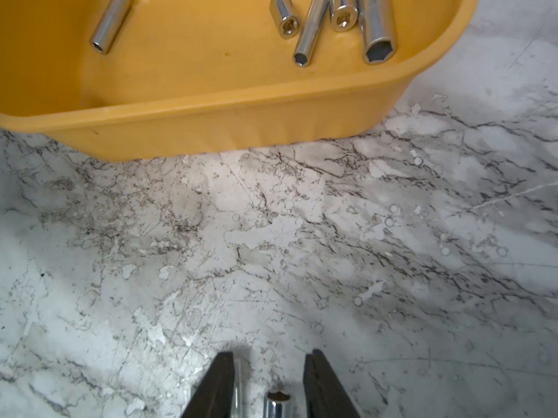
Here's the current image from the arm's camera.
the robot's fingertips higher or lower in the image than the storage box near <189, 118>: lower
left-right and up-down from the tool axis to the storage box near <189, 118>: left by 1.5 inches; up by 2.9 inches
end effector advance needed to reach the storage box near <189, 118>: 2.6 inches
